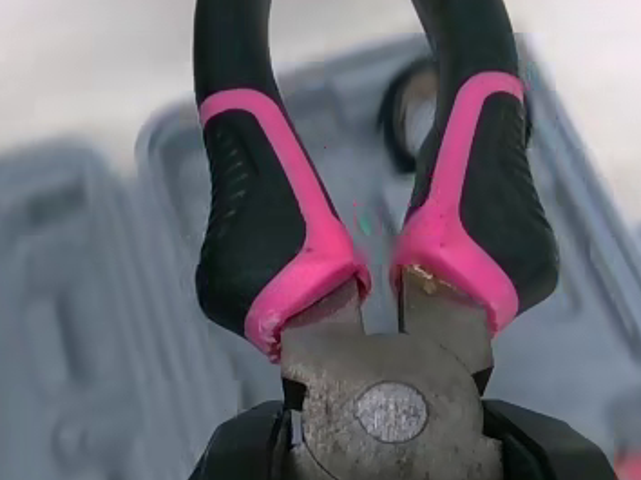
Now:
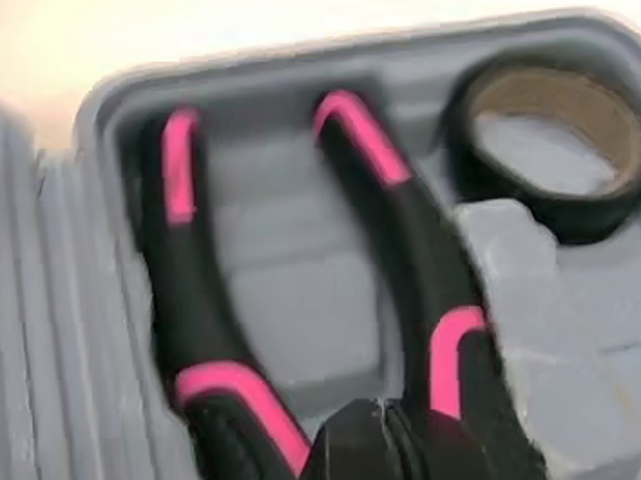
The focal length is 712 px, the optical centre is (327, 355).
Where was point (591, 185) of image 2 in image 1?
hidden
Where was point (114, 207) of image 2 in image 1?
[168, 205]
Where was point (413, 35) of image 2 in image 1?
[357, 54]
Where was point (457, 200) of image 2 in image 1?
[394, 171]
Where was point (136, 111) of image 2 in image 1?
[174, 134]
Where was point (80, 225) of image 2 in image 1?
[149, 223]
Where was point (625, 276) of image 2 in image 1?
hidden
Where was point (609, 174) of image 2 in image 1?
hidden
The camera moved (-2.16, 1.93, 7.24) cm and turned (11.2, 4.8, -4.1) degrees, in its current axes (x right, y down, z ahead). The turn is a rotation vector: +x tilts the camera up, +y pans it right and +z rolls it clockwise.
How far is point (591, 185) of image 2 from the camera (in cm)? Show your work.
Match in image 1: hidden, so can't triangulate
Depth ≈ 13.6 cm
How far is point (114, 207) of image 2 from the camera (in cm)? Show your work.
Match in image 1: (168, 205)
Lens distortion: small
Without the rotation = (168, 205) rotated by (-11.2, -4.8, 4.1) degrees = (115, 332)
Disparity in y = 332 − 207 = 125 px
Pixels from centre = 332 − 355 = -23 px
Depth = (focal length × move down − pixels from centre × move ahead) / disparity = (712 × 1.93 − (-23) × 7.24) / 125 = (1374.16 − (-166.52)) / 125 = 1540.68 / 125 = 12.3 cm
